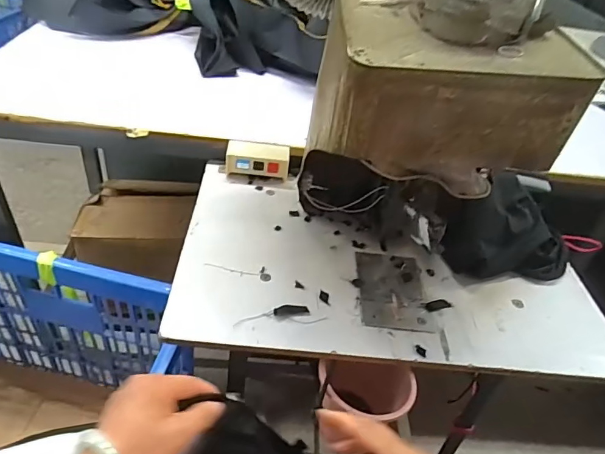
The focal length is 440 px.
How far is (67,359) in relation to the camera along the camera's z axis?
1031mm

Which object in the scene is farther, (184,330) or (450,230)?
(450,230)

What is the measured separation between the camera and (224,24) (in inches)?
41.88

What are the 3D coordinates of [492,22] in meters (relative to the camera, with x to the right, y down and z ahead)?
(0.187, -0.201, 0.461)

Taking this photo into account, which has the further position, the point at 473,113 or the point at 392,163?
the point at 392,163

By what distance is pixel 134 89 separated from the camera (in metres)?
0.987

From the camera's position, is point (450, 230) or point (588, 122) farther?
point (588, 122)

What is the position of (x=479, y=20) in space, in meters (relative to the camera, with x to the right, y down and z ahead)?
(0.172, -0.200, 0.453)

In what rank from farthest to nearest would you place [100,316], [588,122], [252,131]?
[588,122] → [252,131] → [100,316]

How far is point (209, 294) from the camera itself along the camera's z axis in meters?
0.563

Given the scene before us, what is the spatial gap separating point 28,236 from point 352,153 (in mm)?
1421

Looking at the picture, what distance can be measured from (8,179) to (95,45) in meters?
1.005

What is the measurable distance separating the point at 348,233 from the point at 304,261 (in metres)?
0.103

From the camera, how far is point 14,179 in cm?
169.3

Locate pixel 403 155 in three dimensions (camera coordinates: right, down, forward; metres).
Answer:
(0.103, -0.073, 0.465)

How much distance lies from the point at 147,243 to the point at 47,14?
60.3 centimetres

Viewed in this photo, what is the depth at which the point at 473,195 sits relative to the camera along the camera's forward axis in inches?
19.50

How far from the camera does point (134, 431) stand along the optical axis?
323mm

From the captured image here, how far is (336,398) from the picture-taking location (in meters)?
0.970

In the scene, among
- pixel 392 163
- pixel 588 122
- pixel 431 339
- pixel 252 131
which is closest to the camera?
pixel 392 163

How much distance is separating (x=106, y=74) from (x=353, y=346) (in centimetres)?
82.3

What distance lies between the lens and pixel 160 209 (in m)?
1.217

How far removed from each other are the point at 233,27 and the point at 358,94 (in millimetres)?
751
